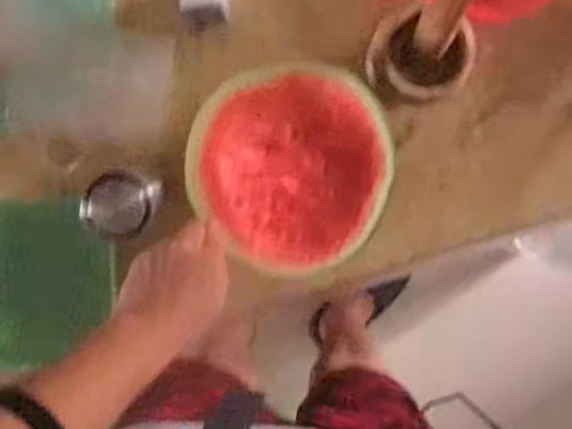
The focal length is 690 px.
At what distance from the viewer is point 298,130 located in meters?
0.686

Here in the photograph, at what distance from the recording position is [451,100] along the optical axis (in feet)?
2.694

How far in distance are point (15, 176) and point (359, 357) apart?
56.9cm

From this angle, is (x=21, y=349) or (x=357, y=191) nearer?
(x=357, y=191)

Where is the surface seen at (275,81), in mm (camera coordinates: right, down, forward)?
(-11, -130, 673)

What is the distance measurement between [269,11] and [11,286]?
1.406 ft

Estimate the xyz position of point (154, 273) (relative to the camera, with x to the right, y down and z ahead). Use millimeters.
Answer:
(-111, 49, 572)

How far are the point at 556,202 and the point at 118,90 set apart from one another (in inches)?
21.29

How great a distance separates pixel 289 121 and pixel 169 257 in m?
0.195

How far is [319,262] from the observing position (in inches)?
26.83

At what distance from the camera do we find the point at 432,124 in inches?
32.56

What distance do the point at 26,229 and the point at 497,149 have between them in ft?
1.840

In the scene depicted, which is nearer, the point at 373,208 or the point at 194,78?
the point at 373,208

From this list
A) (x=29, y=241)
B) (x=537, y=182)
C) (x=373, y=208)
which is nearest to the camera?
(x=373, y=208)

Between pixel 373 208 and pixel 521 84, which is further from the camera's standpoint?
pixel 521 84

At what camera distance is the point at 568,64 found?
0.814 meters

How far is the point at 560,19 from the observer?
2.615 feet

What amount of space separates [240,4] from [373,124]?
229 millimetres

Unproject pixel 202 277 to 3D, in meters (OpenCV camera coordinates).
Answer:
(-0.075, 0.056, 0.606)

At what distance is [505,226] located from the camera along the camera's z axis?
857 millimetres

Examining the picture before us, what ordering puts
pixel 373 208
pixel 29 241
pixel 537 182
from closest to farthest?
pixel 373 208 < pixel 29 241 < pixel 537 182

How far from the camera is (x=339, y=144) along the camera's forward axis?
68.5 cm

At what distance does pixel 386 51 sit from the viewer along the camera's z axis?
0.714 m
